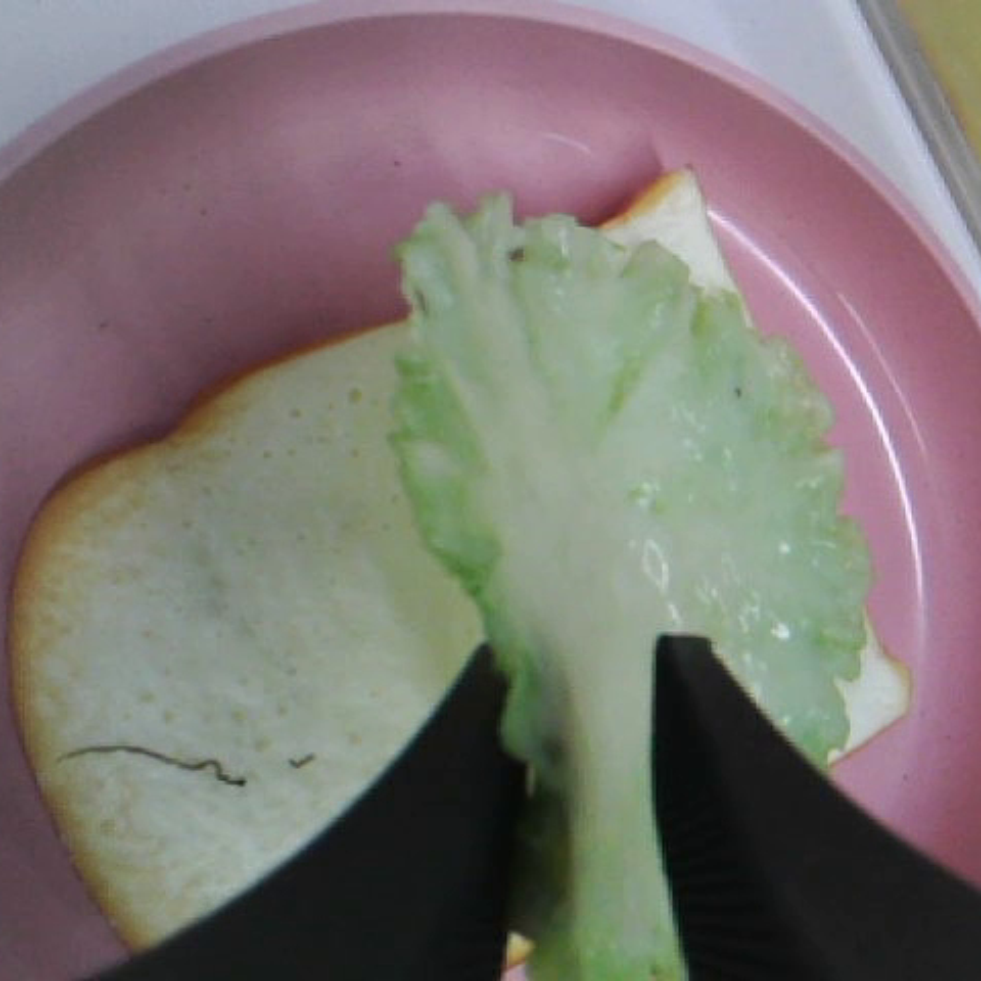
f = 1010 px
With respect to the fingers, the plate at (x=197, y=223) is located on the left.
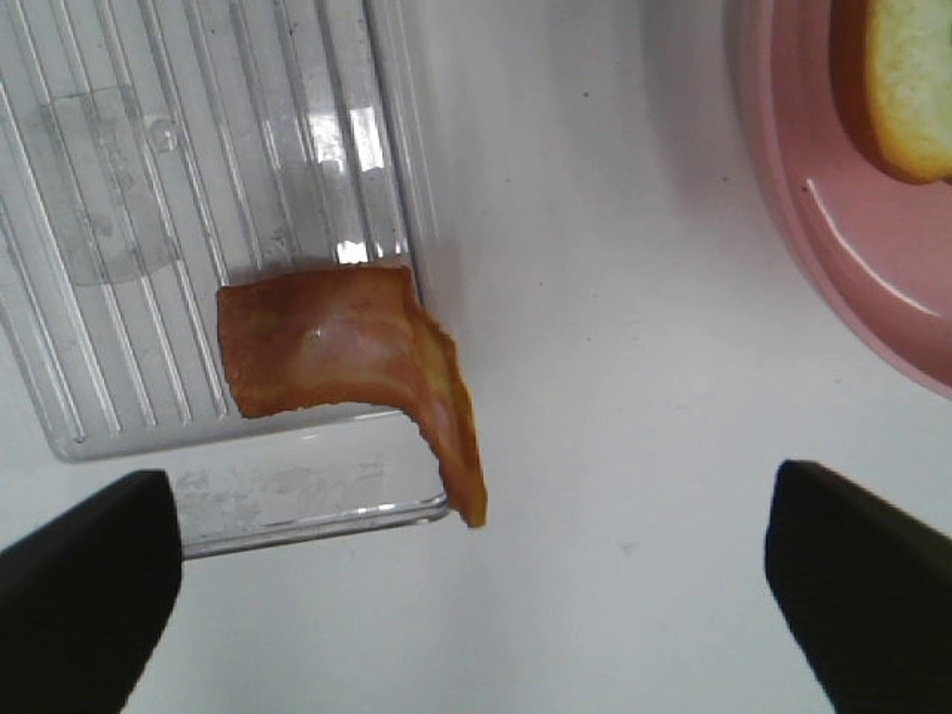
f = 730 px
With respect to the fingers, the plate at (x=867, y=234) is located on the right.
